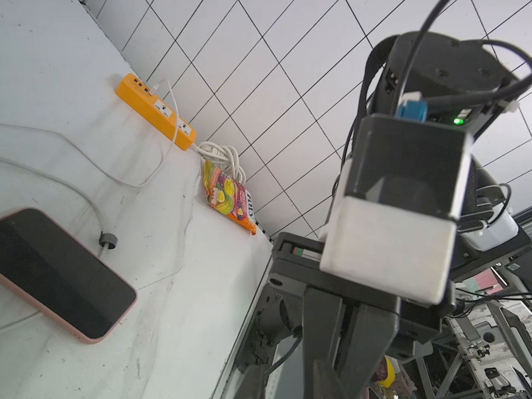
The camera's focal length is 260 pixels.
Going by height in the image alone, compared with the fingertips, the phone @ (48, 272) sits higher.
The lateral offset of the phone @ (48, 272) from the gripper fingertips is 24.4 centimeters to the left.
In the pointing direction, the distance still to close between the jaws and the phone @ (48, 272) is 15.8 centimeters.
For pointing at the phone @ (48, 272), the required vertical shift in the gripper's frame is down.
